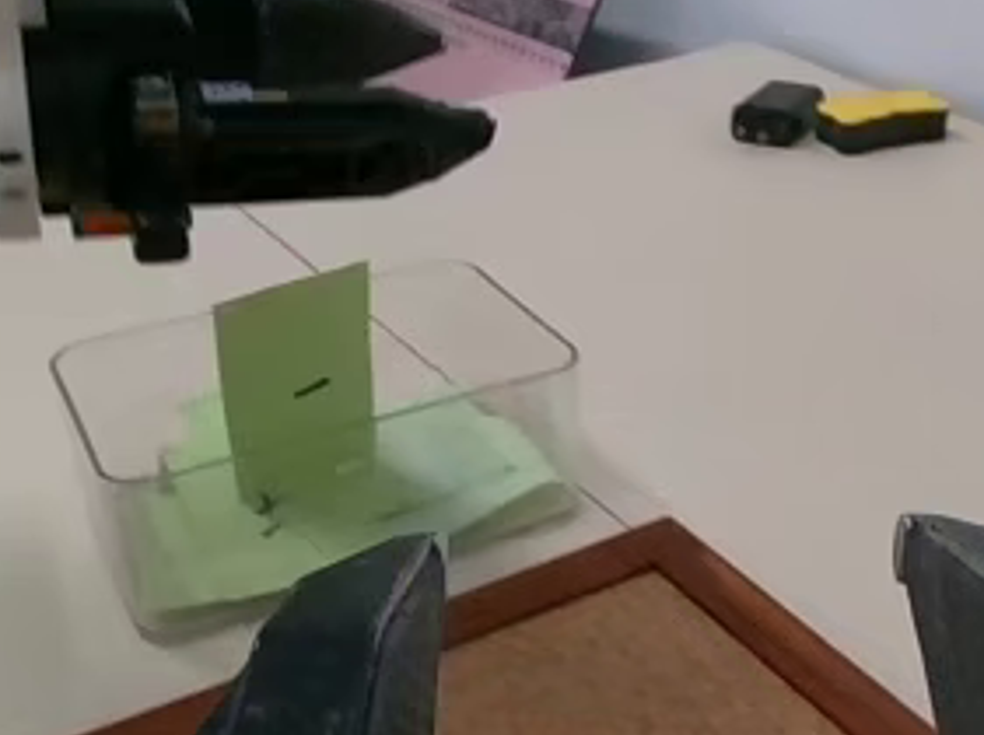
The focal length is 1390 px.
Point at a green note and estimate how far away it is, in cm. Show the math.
Location: (299, 337)
Edges: (226, 397), (368, 377)
Span in the image = sqrt((368 - 226)**2 + (397 - 377)**2) = 143 px
Real span ~ 4.7 cm
Distance = focal length * real span / span in the image = 1390 * 4.7 / 143 = 45.7 cm
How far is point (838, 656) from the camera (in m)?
0.37
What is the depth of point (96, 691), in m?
0.37
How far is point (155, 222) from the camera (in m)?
0.31
